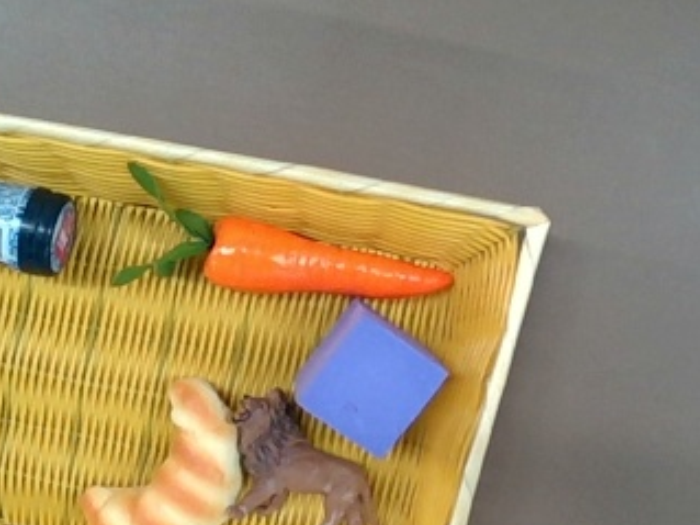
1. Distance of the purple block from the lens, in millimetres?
468 millimetres
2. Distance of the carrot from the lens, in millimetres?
478 millimetres
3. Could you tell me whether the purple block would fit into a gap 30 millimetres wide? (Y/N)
N
